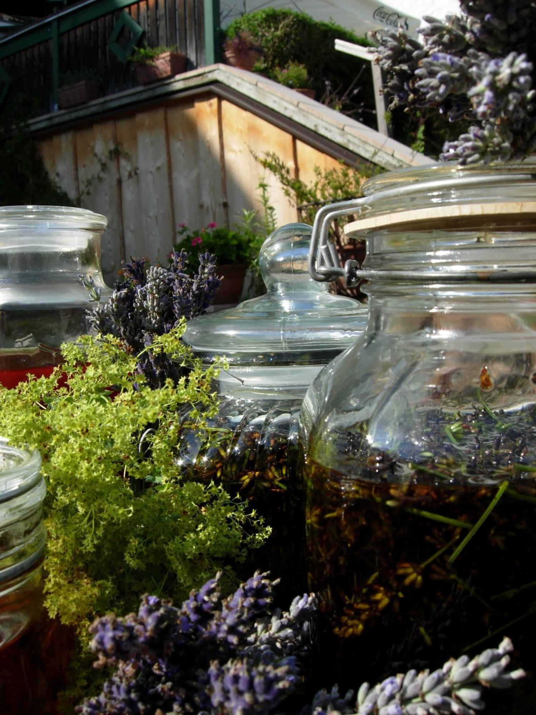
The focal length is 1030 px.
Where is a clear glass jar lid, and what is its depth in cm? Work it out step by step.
Position in the image: (282, 313)
Edge pixels: (193, 349), (352, 299)
Size in the image = sqrt((352 - 193)^2 + (349 - 299)^2) = 167 px
Actual size: about 10.8 cm
Distance from the camera = focal length * actual size / size in the image = 1030 * 10.8 / 167 = 66.6 cm
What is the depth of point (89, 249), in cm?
80.2
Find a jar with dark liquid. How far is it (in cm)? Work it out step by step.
Position in the image: (266, 394)
Edge pixels: (246, 575), (286, 226)
Size in the image = sqrt((286 - 246)^2 + (575 - 226)^2) = 351 px
Actual size: about 22.1 cm
Distance from the camera = focal length * actual size / size in the image = 1030 * 22.1 / 351 = 64.9 cm
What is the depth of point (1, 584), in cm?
49.8
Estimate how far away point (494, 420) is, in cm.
52.9
